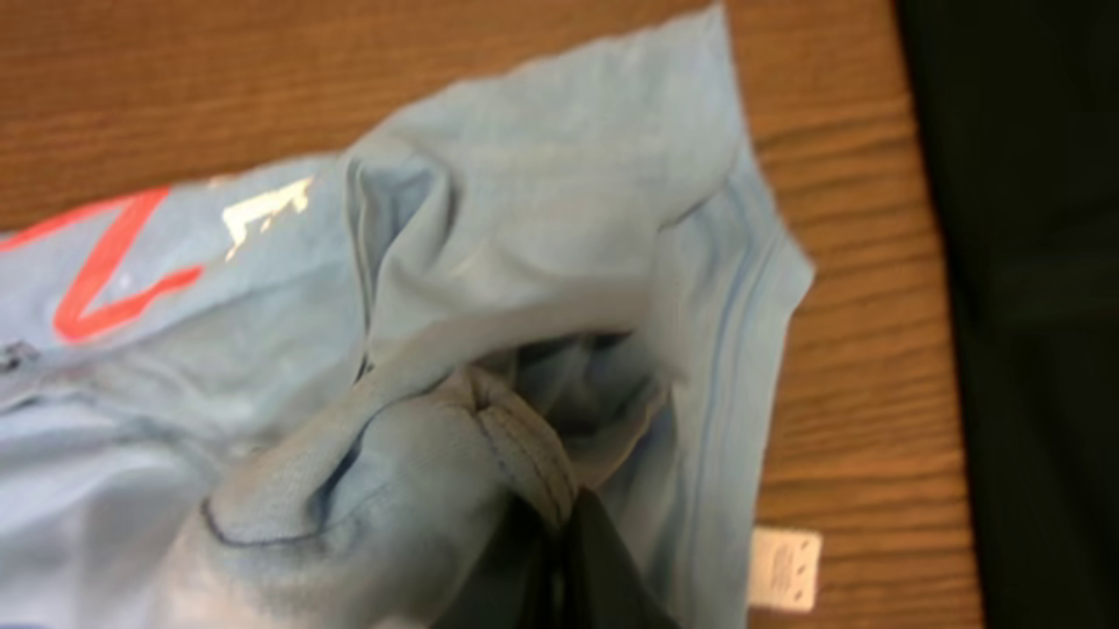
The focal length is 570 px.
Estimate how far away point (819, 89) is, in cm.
19.7
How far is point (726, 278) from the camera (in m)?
0.194
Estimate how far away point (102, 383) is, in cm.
18.7
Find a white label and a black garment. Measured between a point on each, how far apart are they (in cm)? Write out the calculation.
White label: at (787, 549), depth ≈ 19.2 cm
Black garment: at (1011, 58), depth ≈ 18.7 cm
Gap in the image plane ≈ 18.1 cm
Depth gap = 19.2 − 18.7 = 0.5 cm
Total distance = √(gap in the image plane² + depth gap²) = √(18.1² + 0.5²) = 18.1 cm
